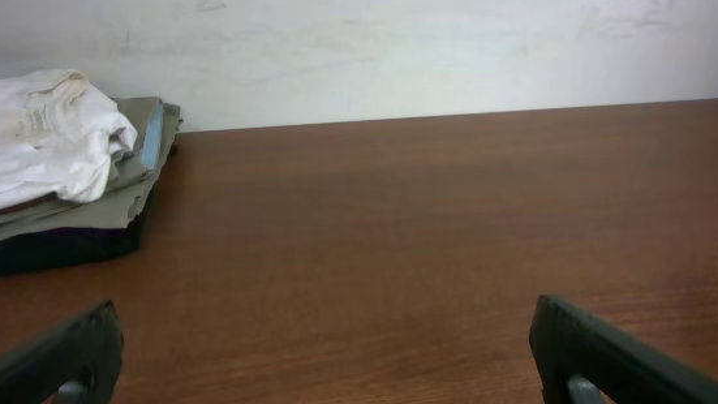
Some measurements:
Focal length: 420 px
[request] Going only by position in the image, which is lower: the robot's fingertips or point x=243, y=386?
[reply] point x=243, y=386
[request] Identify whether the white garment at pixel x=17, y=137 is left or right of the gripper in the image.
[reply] left
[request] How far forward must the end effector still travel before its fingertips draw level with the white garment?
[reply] approximately 29.3 centimeters
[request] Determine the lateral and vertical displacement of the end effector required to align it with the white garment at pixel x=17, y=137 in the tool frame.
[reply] left by 29.2 centimeters, down by 7.2 centimeters
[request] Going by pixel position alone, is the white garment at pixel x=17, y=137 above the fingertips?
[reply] yes
